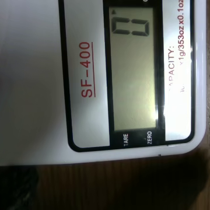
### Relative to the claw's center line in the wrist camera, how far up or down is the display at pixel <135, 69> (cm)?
5.0 cm up

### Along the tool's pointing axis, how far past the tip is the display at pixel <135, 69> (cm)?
~0.9 cm

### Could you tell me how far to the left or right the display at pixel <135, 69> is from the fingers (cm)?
0.4 cm to the right

